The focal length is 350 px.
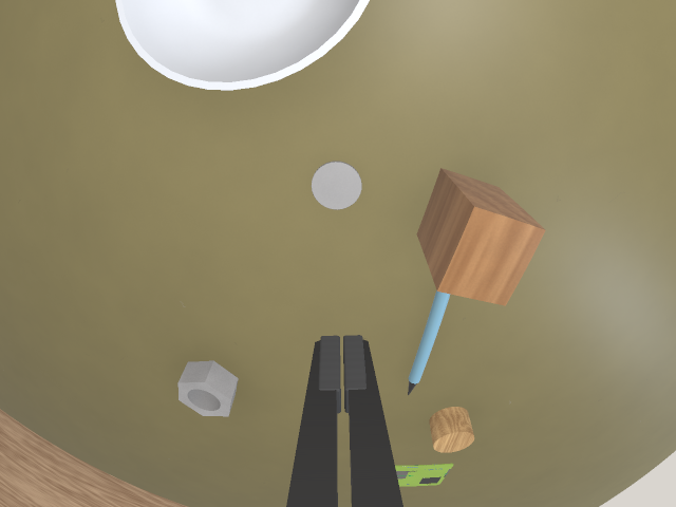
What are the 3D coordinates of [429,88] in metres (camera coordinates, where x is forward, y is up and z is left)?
(0.136, 0.072, -0.040)

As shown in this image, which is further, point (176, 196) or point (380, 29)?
point (176, 196)

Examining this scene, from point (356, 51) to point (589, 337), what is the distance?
0.794 ft

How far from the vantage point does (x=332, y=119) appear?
14.5cm

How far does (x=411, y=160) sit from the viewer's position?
0.153 m

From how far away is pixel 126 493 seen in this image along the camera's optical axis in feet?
1.296

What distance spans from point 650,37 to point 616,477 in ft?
2.126

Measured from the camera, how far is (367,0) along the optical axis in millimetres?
95

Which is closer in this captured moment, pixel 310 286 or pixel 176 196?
pixel 176 196

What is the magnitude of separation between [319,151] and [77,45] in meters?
0.145

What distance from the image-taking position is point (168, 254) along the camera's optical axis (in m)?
0.182

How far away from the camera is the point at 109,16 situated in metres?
0.117

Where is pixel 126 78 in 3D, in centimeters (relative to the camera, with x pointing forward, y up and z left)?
(13.4, 8.6, 10.4)

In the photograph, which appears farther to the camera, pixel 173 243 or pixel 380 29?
pixel 173 243

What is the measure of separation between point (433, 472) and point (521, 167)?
11.89 inches

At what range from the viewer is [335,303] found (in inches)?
7.61

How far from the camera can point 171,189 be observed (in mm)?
163
